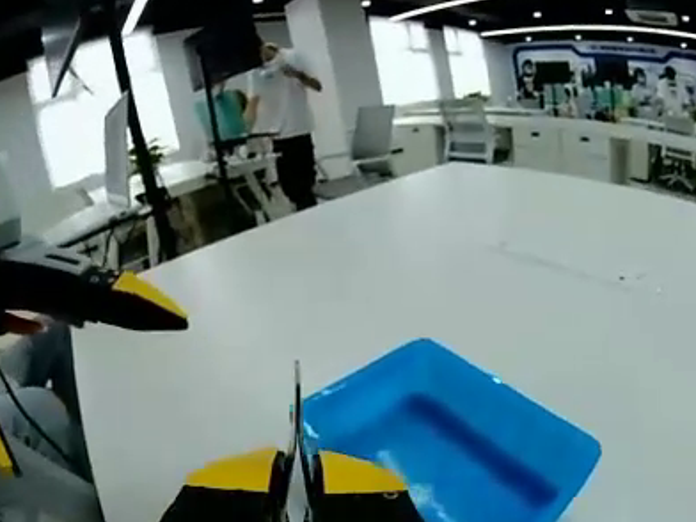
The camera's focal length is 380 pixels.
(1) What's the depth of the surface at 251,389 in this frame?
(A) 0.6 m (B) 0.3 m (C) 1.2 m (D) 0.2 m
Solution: B
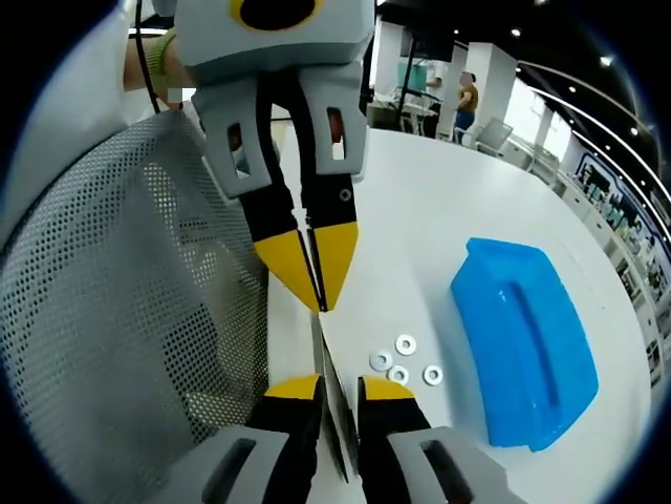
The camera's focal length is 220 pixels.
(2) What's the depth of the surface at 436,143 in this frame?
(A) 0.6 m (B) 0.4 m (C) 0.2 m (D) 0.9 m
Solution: A
